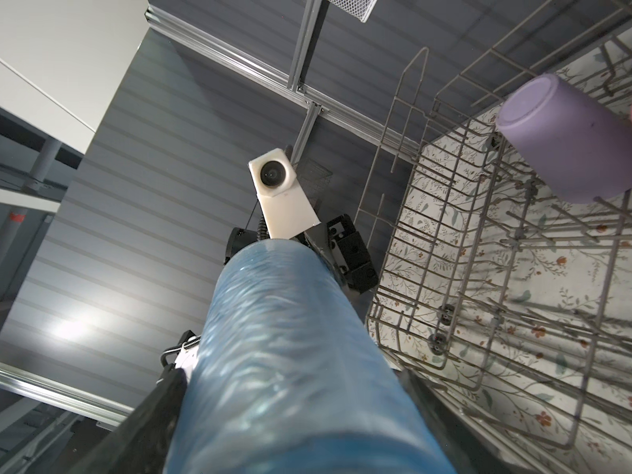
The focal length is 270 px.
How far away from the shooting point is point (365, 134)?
910 millimetres

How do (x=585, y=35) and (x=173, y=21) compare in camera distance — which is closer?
(x=585, y=35)

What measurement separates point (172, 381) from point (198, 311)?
760mm

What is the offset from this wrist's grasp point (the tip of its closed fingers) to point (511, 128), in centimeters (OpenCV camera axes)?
(21.6, -15.7, 20.5)

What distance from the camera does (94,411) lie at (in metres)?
0.67

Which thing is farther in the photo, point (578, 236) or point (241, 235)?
point (578, 236)

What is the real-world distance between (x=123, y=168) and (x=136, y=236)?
19.0cm

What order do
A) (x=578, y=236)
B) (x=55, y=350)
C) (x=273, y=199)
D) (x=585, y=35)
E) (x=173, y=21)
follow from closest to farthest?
1. (x=273, y=199)
2. (x=578, y=236)
3. (x=585, y=35)
4. (x=55, y=350)
5. (x=173, y=21)

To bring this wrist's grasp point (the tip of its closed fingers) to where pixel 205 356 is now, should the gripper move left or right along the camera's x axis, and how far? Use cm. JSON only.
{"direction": "left", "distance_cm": 2.5}

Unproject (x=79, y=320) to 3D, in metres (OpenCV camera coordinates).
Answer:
(-0.655, 0.217, 0.683)

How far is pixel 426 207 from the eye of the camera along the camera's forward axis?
2.421 ft

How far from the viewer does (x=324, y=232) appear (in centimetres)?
21.7

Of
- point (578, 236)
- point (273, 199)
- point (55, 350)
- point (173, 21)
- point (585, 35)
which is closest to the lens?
point (273, 199)

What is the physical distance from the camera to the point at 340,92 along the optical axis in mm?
821

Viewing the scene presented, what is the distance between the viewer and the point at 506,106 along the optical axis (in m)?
0.32

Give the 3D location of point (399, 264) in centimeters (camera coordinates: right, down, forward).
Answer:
(22.5, 6.9, 75.9)

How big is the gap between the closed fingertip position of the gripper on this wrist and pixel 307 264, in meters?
0.05

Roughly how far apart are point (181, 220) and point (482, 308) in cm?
75.3

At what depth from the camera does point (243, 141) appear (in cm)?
81.4

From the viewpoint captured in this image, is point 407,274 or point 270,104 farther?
point 270,104

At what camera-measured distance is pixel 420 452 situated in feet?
0.17

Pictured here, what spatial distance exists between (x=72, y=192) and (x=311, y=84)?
760 millimetres

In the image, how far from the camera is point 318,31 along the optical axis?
0.64 meters

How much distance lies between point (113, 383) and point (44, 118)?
1.94m

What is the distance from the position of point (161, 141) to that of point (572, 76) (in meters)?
0.93

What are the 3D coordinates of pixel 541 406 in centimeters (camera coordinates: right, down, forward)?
(26.7, 18.9, 34.7)

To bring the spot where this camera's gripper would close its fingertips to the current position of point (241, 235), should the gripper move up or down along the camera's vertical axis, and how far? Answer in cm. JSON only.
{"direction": "up", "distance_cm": 5.0}
